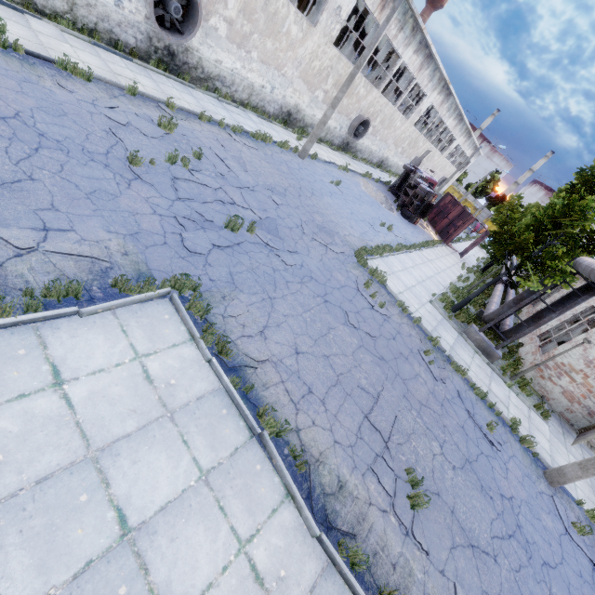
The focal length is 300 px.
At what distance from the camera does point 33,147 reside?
625cm

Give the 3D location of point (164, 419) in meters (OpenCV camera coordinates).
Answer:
(-1.92, 1.76, 4.28)

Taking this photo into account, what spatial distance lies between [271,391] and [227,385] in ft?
3.19

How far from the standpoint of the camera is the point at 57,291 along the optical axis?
14.6 ft

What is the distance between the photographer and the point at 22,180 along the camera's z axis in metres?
5.54

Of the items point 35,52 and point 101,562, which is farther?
point 35,52

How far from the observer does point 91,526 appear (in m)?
3.19

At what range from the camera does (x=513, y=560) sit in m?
6.44

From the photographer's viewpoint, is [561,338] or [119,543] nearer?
[119,543]

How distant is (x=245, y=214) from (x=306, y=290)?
3.27 meters

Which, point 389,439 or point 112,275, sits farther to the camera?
point 389,439

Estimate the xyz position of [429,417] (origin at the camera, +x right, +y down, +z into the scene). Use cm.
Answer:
(361, 328, 811)

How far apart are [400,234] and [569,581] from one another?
666 inches

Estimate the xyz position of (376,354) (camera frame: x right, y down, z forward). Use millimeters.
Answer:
(2275, 1656, 8617)

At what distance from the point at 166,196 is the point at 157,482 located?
21.7ft

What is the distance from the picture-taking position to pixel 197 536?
12.0 ft

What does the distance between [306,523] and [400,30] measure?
28.7 meters

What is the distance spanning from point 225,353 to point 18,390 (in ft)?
9.07

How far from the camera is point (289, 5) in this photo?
15.2 metres

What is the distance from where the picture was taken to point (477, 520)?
6.60 metres

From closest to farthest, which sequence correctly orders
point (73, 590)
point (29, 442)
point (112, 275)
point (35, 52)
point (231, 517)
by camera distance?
1. point (73, 590)
2. point (29, 442)
3. point (231, 517)
4. point (112, 275)
5. point (35, 52)

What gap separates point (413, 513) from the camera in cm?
571

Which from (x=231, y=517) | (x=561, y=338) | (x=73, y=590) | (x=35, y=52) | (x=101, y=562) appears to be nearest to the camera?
(x=73, y=590)
